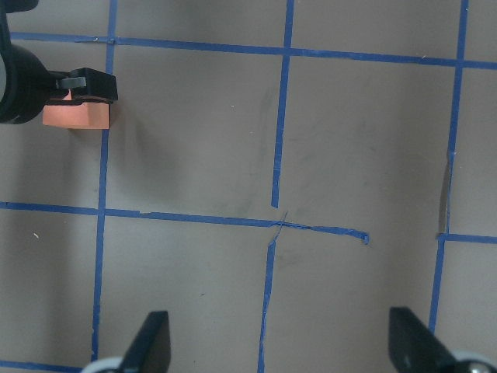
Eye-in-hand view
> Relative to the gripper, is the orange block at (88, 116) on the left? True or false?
true
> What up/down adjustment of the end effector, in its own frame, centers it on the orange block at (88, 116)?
You'd move 116 millimeters up.
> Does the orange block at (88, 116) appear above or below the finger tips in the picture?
The orange block at (88, 116) appears above the finger tips in the picture.
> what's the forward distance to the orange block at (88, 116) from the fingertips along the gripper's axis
Close to 297 millimeters.
